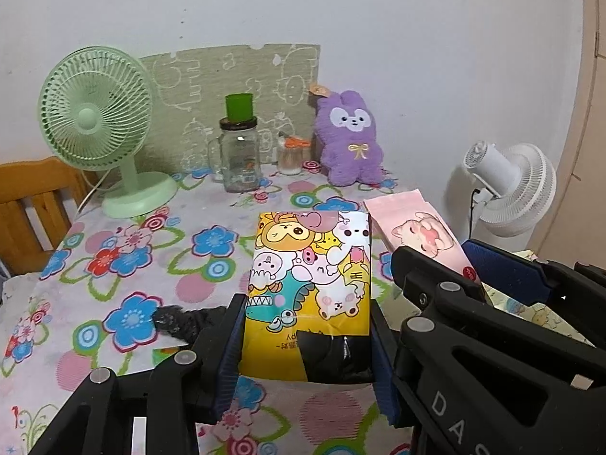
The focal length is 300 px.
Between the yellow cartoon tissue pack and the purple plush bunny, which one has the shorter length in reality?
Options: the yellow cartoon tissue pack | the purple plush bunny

the yellow cartoon tissue pack

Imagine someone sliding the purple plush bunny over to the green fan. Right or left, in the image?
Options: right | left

left

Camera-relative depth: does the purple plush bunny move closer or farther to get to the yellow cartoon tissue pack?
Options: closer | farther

closer

